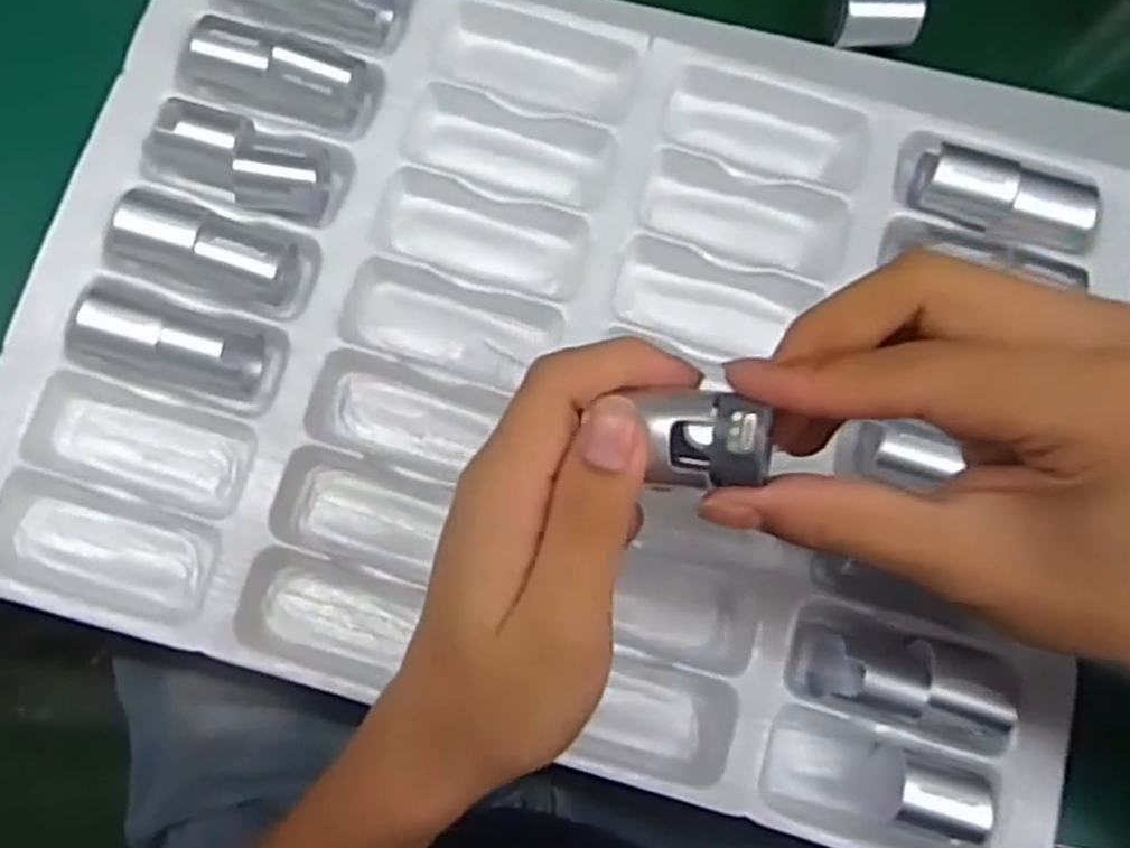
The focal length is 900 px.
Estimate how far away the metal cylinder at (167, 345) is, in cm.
37.5
